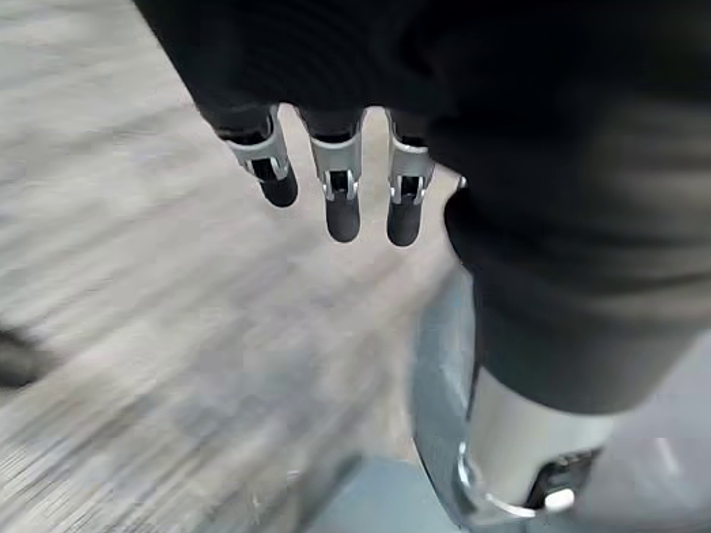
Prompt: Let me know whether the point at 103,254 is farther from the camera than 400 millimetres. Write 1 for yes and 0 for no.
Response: 1

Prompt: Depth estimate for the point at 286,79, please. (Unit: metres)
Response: The range from the camera to the point at 286,79 is 0.079 metres.

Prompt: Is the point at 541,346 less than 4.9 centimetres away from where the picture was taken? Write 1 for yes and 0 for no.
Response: 0

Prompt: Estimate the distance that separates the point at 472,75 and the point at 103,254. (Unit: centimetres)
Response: The segment joining the point at 472,75 and the point at 103,254 has a length of 56.6 centimetres.

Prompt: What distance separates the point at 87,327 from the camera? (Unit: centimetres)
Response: Along the camera's viewing axis, the point at 87,327 is 50.6 centimetres out.

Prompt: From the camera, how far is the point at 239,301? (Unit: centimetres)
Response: Along the camera's viewing axis, the point at 239,301 is 59.7 centimetres out.

